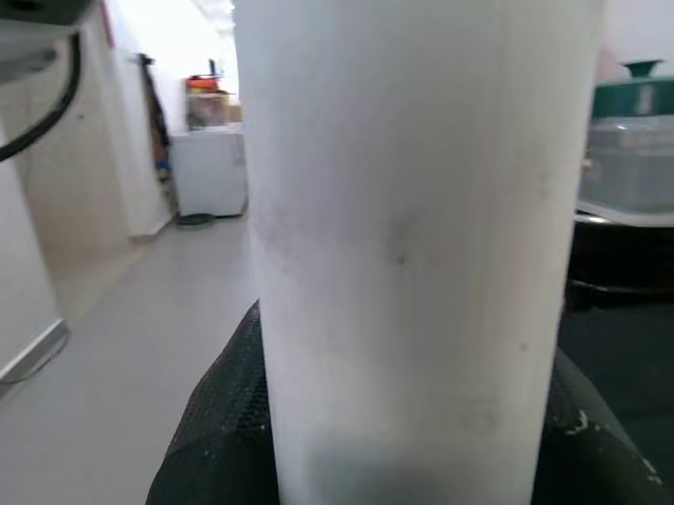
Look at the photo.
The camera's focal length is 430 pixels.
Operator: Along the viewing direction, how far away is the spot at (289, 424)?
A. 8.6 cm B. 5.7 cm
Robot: B
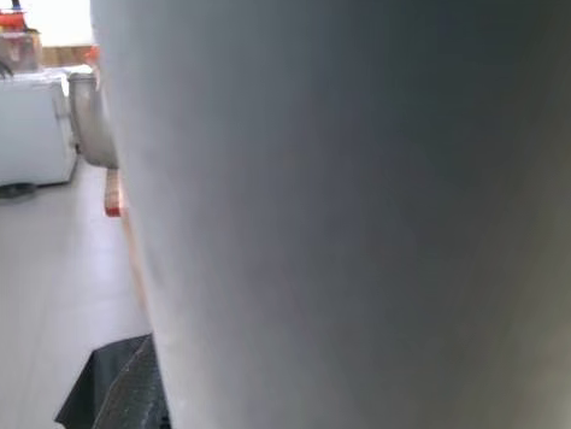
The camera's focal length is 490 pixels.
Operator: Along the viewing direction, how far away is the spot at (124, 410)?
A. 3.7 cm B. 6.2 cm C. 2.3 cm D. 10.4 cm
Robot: B
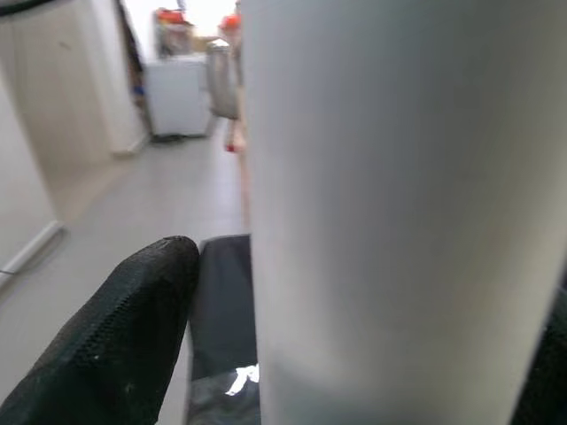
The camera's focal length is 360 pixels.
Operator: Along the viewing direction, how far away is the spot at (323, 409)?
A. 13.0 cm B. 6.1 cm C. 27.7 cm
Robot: B
